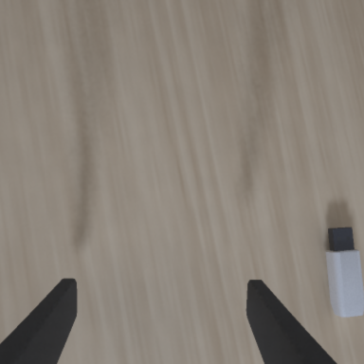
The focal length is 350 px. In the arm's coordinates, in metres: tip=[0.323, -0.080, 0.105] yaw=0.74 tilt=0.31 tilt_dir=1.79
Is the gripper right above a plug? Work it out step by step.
Plug: at (344, 274)
Spot straight below the gripper: (155, 287)
Offset right in the image ≈ 0.097 m
Offset up in the image ≈ 0.007 m
Image right, in the arm's axes = (cos(yaw), sin(yaw)) = (cos(0.74), sin(0.74)) = (0.738, 0.674)
Image up, in the arm's axes = (-sin(yaw), cos(yaw)) = (-0.674, 0.738)
Move = offset right * image right + offset up * image up = 0.097 * (0.738, 0.674) + 0.007 * (-0.674, 0.738) = (0.067, 0.071) m
New position = tip + move = (0.323, -0.080) + (0.067, 0.071) = (0.390, -0.009) m
Length of the move = sqrt(0.067^2 + 0.071^2) = 0.098 m
Lined up (within 0.02 m)? 0.098 >= 0.02, so no
